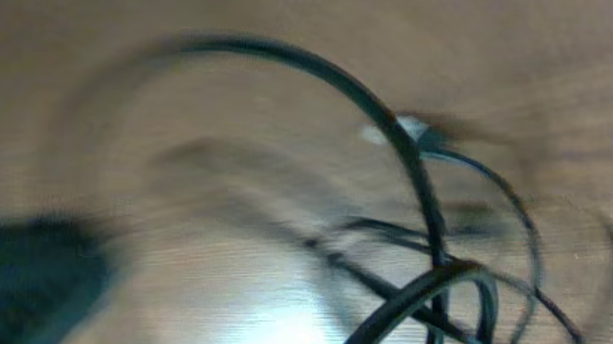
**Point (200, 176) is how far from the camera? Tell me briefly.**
Along the camera's viewing axis, point (200, 176) is 0.289 meters out.

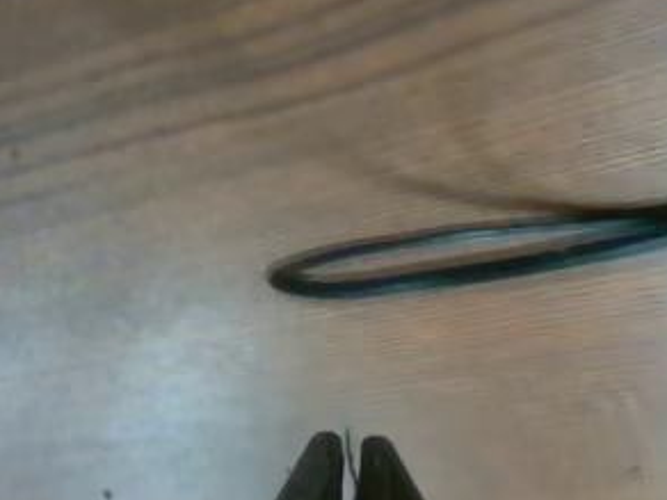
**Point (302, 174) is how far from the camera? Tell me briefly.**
Along the camera's viewing axis, point (302, 174) is 0.205 meters out.

